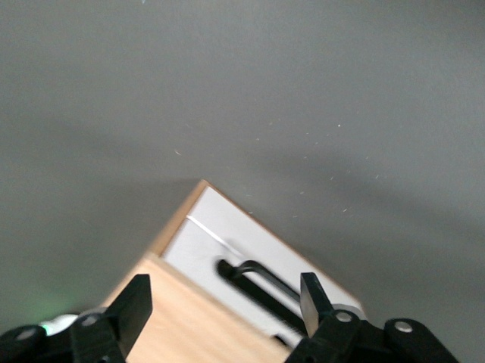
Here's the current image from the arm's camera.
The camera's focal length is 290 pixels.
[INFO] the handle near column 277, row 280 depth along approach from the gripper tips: 16 cm
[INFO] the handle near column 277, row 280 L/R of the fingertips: right
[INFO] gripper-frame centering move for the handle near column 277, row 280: 5 cm to the right and 6 cm down
